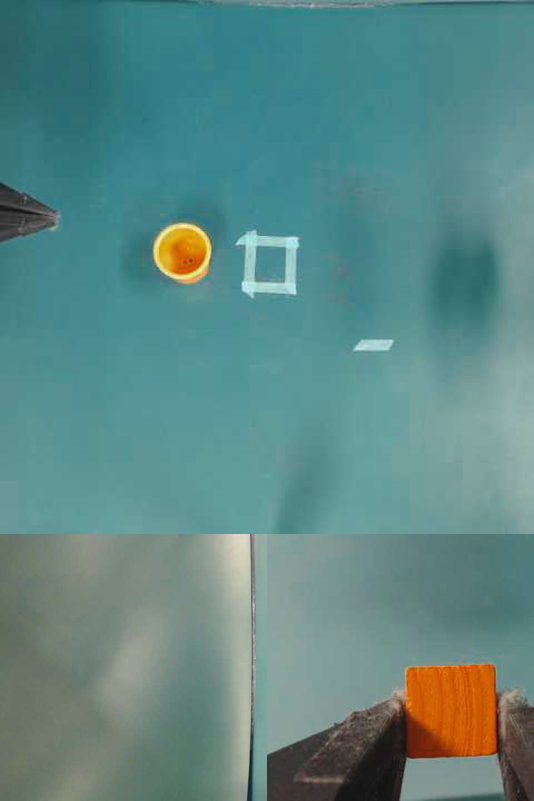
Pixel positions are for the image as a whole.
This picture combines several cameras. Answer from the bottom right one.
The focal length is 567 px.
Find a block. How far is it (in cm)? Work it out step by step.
Location: (450, 710)
Edge pixels: (406, 713), (497, 709)
Size in the image = √((497 − 406)² + (713 − 709)²) = 91 px
True size ≈ 2.4 cm
Distance = focal length × true size ÷ size in the image = 567 × 2.4 ÷ 91 = 15.0 cm
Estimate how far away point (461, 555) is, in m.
0.322
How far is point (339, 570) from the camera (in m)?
0.324
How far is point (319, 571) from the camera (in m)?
0.324
